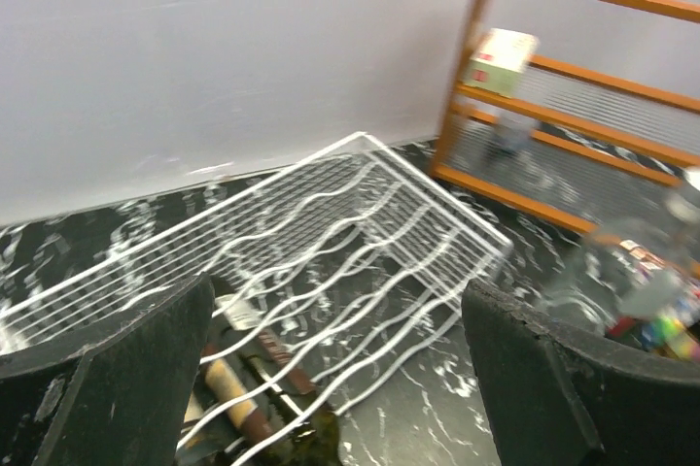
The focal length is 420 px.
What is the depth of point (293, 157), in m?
0.664
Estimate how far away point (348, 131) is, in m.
0.667
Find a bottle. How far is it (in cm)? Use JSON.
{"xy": [621, 279], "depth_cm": 36.1}
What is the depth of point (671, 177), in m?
0.656
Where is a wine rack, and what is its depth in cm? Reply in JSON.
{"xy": [349, 208], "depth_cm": 58.7}
